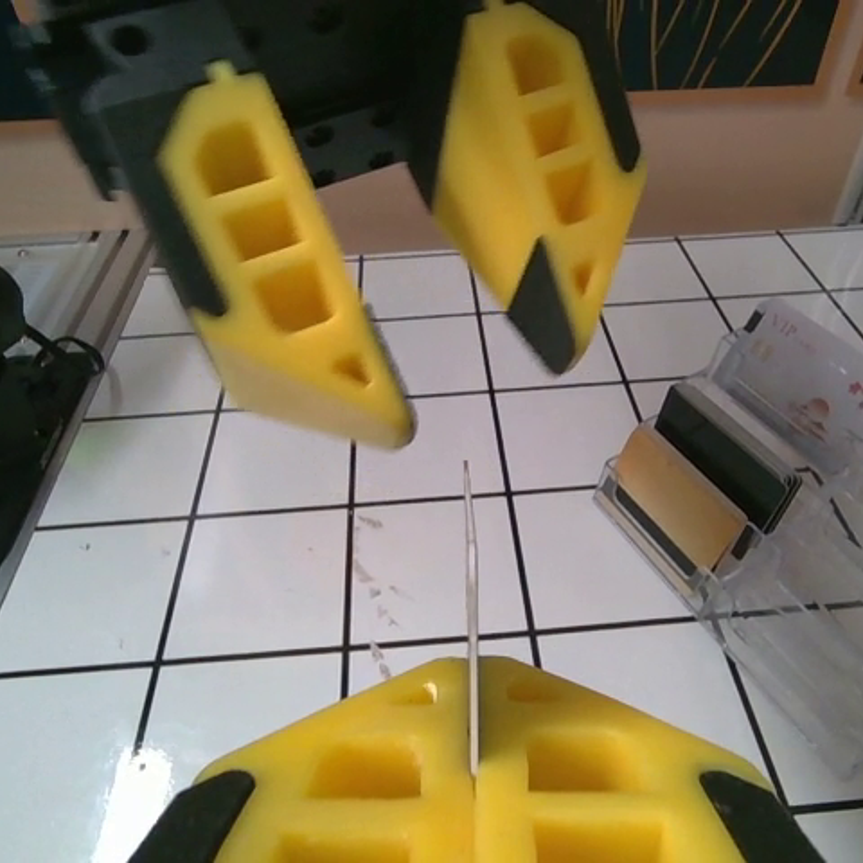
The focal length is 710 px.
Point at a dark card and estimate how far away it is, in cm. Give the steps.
Location: (721, 450)
Edge pixels: (661, 414), (784, 507)
Size in the image = sqrt((784 - 661)^2 + (507 - 414)^2) = 154 px
Physical size ≈ 8.7 cm
Depth = focal length * physical size / size in the image = 710 * 8.7 / 154 = 40.1 cm
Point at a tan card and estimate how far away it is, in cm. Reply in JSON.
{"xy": [676, 511], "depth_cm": 39.3}
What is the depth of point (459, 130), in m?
0.140
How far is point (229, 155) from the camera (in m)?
0.114
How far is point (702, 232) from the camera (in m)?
0.754
